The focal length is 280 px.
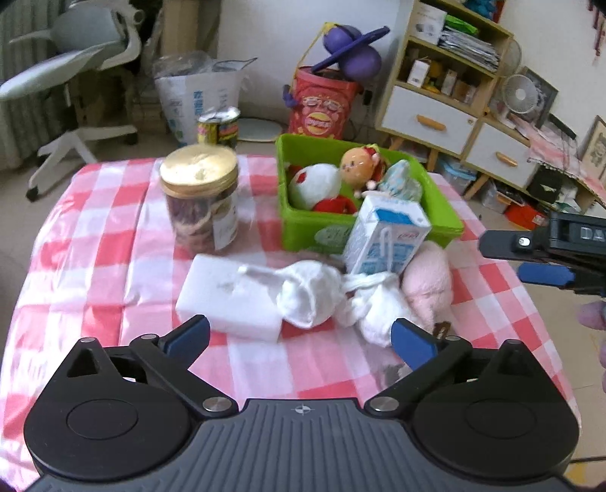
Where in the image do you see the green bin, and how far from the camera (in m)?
[442, 216], 0.387 m

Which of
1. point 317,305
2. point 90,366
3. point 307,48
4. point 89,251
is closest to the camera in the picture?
point 90,366

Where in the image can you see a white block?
(223,295)

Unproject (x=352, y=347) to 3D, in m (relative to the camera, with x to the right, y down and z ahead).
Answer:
(0.051, 0.092, 0.274)

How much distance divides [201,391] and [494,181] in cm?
142.8

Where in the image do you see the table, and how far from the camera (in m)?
(95, 234), 0.311 m

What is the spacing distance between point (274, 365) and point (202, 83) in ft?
3.341

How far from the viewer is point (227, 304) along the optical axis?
0.252 meters

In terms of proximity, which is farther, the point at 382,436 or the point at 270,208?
the point at 270,208

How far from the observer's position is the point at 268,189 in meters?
0.423

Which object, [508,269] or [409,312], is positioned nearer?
[409,312]

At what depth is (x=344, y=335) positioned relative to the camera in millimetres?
282

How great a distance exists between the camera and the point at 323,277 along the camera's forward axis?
0.249m

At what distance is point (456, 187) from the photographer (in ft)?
3.746

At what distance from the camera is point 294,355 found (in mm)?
261

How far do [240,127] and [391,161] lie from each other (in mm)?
962

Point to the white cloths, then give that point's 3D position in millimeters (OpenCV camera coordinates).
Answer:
(303, 291), at (1, 28, 230)

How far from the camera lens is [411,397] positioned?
0.062 meters

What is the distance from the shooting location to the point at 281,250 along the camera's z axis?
1.129 feet

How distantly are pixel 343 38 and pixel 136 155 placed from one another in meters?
0.935

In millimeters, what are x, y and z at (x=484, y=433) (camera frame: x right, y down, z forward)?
(39, 38, 43)

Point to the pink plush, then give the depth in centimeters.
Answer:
(428,281), 27.5 centimeters

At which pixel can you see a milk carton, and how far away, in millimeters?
(386, 236), 265 millimeters
